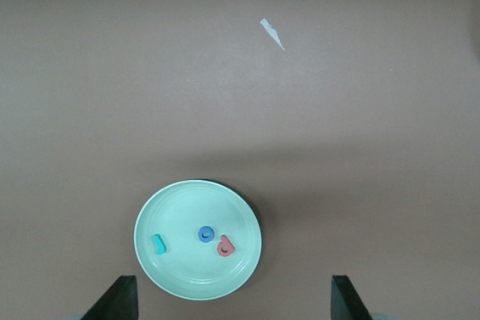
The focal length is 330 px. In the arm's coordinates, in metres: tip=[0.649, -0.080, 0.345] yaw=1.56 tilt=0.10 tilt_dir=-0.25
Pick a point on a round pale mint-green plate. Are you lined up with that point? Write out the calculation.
Round pale mint-green plate: at (190, 269)
Where the gripper would land: (255, 155)
Offset right in the image ~ -0.109 m
Offset up in the image ~ -0.186 m
Image right, in the arm's axes = (cos(yaw), sin(yaw)) = (cos(1.56), sin(1.56)) = (0.011, 1.000)
Image up, in the arm's axes = (-sin(yaw), cos(yaw)) = (-1.000, 0.011)
Move = offset right * image right + offset up * image up = -0.109 * (0.011, 1.000) + (-0.186) * (-1.000, 0.011) = (0.185, -0.111) m
Goal = tip + move = (0.649, -0.080) + (0.185, -0.111) = (0.834, -0.191) m
Distance to move = sqrt(0.185**2 + (-0.111)**2) = 0.216 m
Lined up (within 0.02 m)? 0.216 >= 0.02, so no
